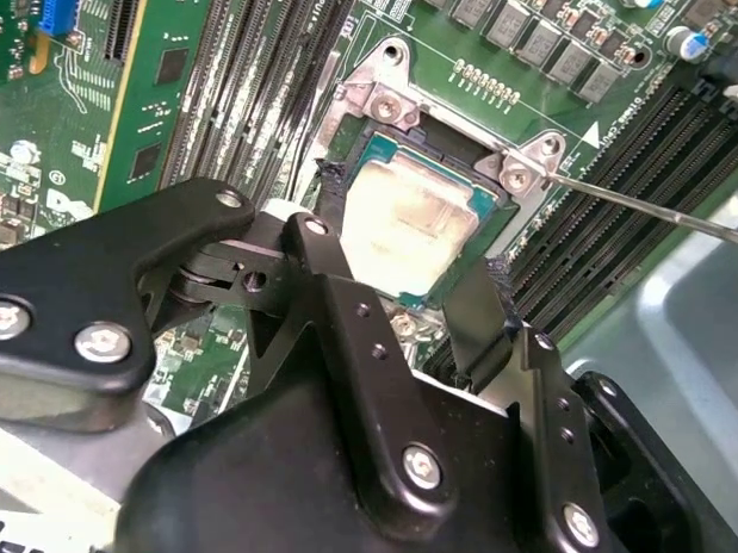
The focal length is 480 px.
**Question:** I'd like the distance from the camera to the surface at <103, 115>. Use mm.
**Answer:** Depth: 147 millimeters.

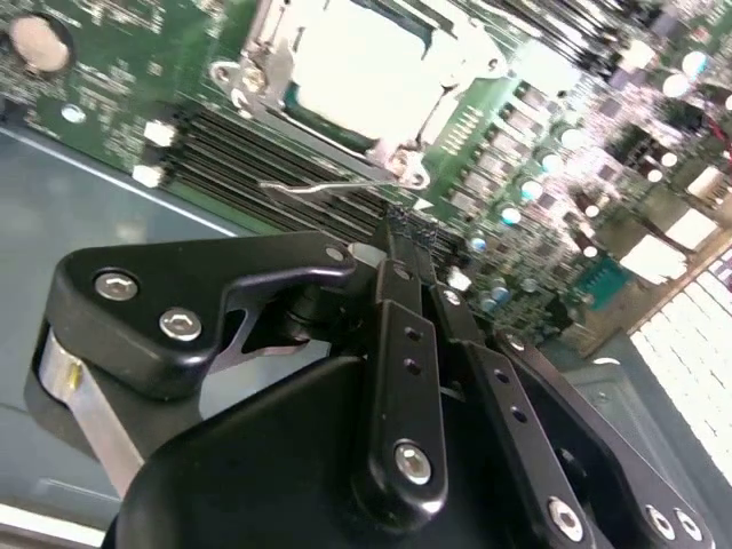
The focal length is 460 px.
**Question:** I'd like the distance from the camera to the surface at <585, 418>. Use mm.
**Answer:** Depth: 97 millimeters.

